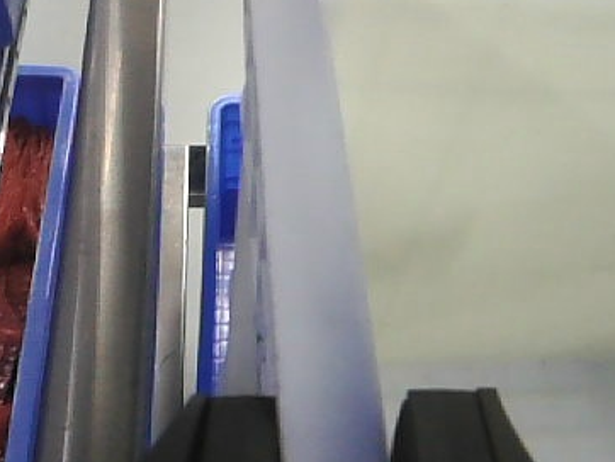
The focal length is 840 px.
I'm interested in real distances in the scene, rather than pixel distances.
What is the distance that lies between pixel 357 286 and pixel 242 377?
0.388 ft

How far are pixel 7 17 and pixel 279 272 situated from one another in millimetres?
377

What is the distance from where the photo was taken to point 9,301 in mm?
838

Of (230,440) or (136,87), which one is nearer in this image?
(230,440)

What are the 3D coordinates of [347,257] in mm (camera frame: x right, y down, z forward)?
(6, 4, 134)

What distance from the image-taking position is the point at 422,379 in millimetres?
360

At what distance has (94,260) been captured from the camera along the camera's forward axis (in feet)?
1.220

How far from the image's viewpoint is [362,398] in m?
0.109

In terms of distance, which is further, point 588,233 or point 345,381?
point 588,233

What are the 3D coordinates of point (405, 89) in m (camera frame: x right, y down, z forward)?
(0.026, -0.038, 0.225)

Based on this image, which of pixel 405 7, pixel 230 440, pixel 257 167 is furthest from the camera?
pixel 405 7

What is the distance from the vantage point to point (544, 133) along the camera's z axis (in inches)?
9.52

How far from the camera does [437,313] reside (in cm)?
33.5

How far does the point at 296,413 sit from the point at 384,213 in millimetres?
179

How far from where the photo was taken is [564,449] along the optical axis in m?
0.353

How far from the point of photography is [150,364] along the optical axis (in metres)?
0.363

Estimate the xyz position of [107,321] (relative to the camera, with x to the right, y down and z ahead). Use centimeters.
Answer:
(-8.4, 3.8, 35.8)

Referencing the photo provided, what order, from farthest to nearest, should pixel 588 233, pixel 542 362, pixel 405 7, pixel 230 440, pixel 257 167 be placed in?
pixel 542 362 > pixel 588 233 > pixel 405 7 > pixel 257 167 > pixel 230 440

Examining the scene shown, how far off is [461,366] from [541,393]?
0.037 meters

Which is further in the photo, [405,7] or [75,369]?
[75,369]

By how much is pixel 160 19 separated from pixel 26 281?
0.460 m

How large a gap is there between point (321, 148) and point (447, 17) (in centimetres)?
7.6

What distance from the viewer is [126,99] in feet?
1.417
